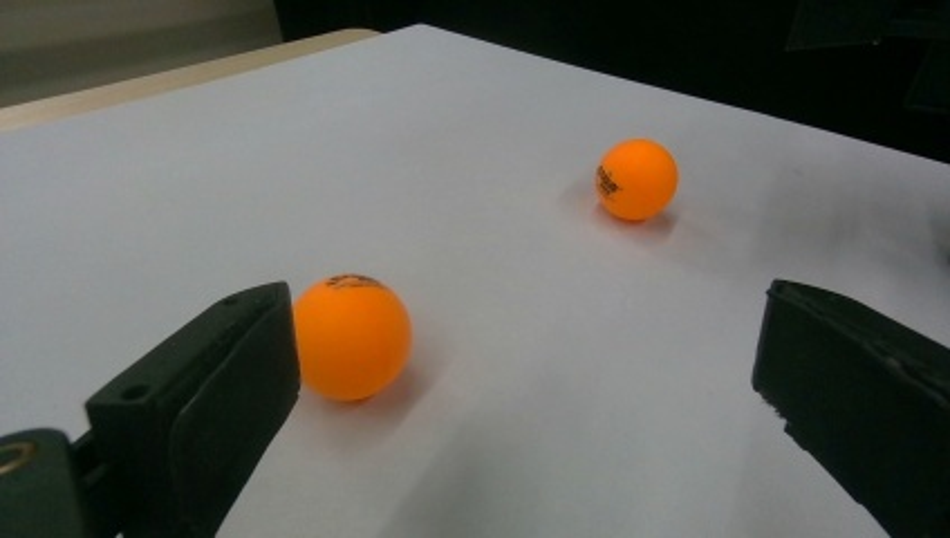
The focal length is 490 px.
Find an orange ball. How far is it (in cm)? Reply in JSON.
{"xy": [350, 317], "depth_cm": 14.3}
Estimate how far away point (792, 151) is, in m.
0.33
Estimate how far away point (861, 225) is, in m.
0.27
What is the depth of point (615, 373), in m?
0.18
